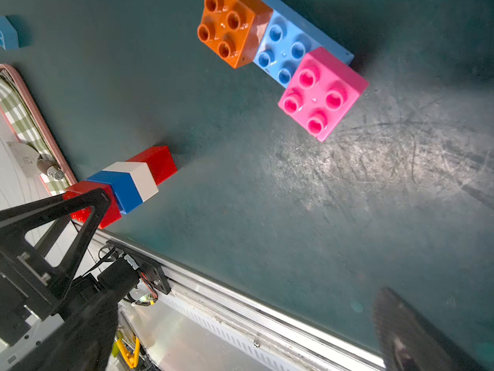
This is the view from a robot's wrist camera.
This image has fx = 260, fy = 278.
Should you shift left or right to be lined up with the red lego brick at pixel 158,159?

I'd say left.

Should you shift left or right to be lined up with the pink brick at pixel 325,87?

I'd say right.

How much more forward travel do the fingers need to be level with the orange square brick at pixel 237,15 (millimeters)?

It's 91 millimeters.

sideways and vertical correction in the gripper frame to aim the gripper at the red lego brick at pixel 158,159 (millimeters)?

Move the gripper 86 millimeters to the left and 41 millimeters down.

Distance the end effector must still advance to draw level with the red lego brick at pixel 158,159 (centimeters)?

19.5 centimeters more.

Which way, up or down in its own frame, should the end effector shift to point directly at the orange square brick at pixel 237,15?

Move the gripper up.

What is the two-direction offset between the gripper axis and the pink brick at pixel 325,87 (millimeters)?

In gripper coordinates, pointing the fingers straight at the pink brick at pixel 325,87 calls for a shift of 43 millimeters to the right and 59 millimeters up.

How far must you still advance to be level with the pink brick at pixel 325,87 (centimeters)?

6.8 centimeters from the fingertips.

